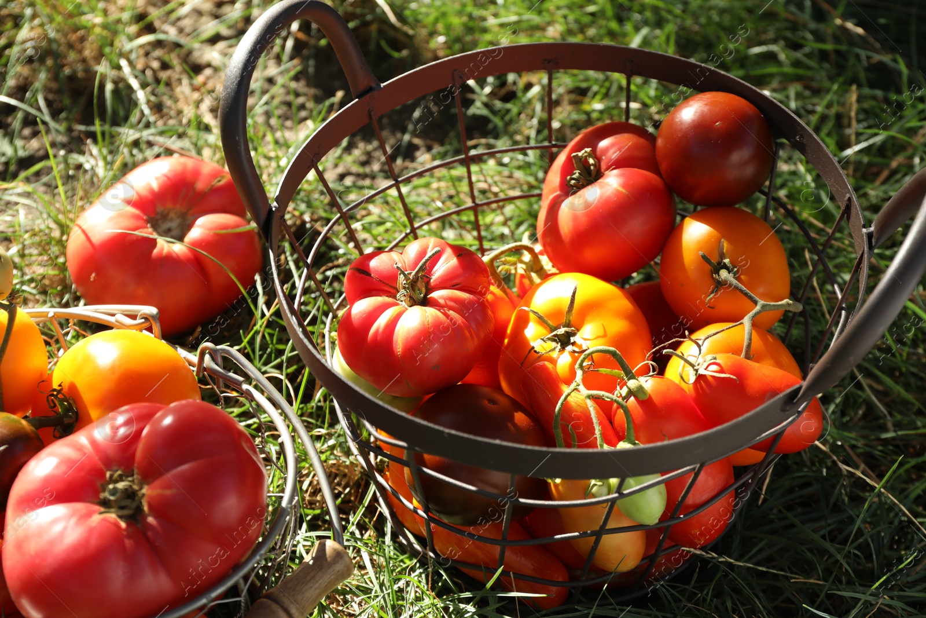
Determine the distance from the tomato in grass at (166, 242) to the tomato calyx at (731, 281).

I'd say 33.1 cm.

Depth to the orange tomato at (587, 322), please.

Estimated at 48.2 cm.

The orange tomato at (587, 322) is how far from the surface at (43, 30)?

The distance is about 53.2 cm.

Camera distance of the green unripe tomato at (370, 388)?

Close to 47.4 cm.

